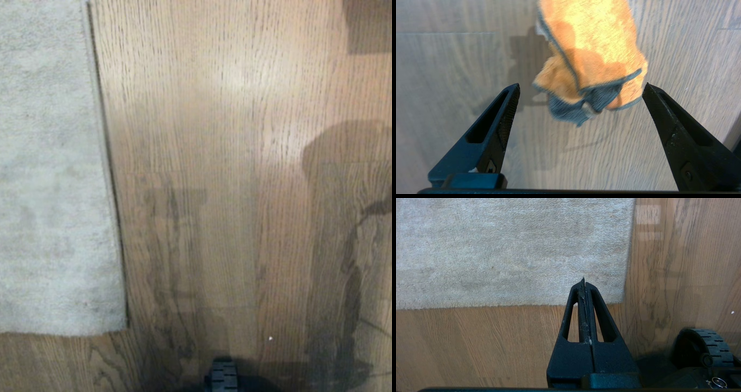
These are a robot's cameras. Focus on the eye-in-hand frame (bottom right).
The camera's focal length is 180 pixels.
the rug @ (x=508, y=251) distance from viewpoint = 0.430 m.
depth to the surface at (x=406, y=322) = 0.553 m.
the surface at (x=473, y=305) / the rug @ (x=508, y=251) distance = 0.197 m.
spatial distance the surface at (x=406, y=322) to the surface at (x=694, y=282) = 0.868 m.
nearer of the surface at (x=473, y=305) and the surface at (x=608, y=242) = The surface at (x=608, y=242).
the surface at (x=608, y=242) ↔ the surface at (x=646, y=275) distance = 0.138 m.
the surface at (x=646, y=275) distance from lens = 0.456 m.
